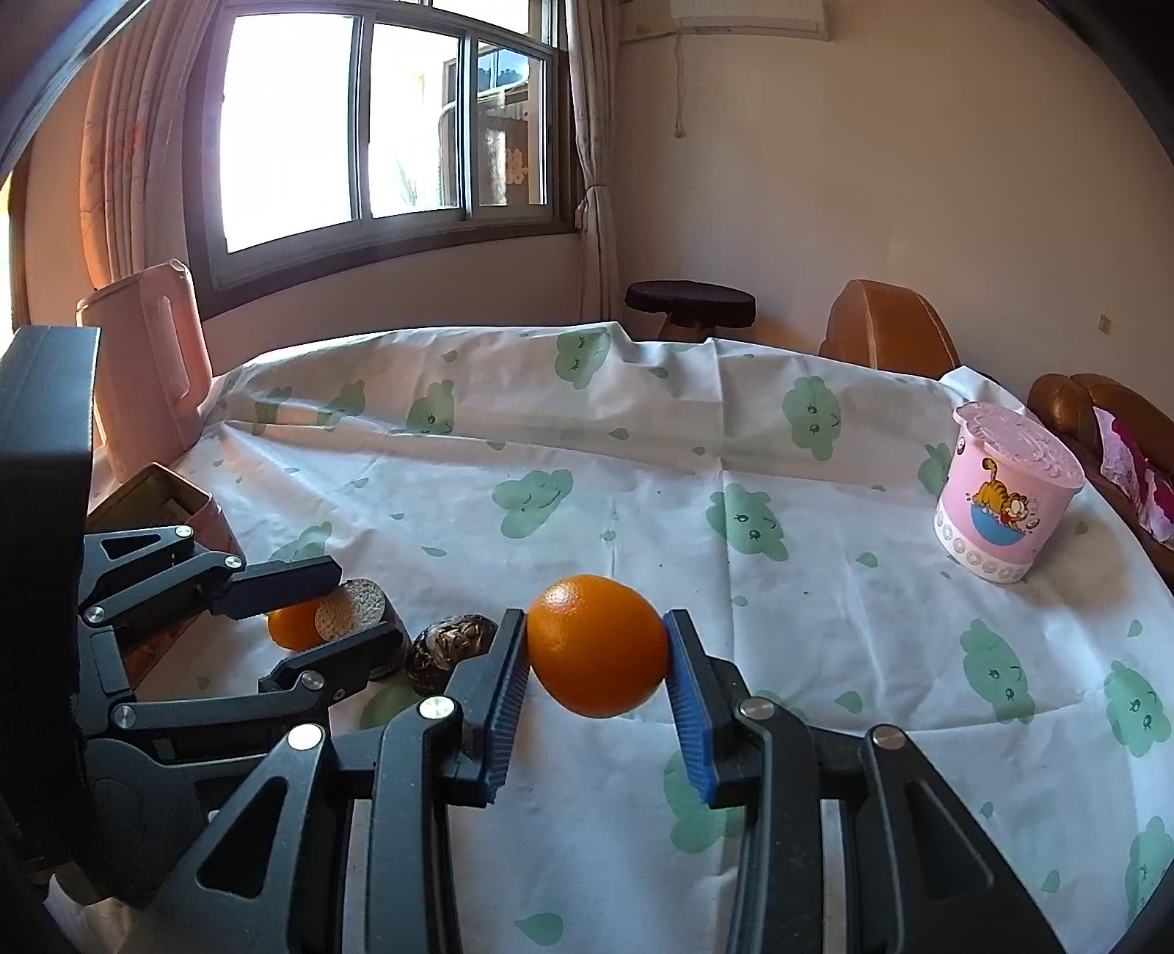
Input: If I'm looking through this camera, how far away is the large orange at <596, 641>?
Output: Around 101 millimetres
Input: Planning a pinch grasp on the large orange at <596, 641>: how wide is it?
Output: Around 33 millimetres
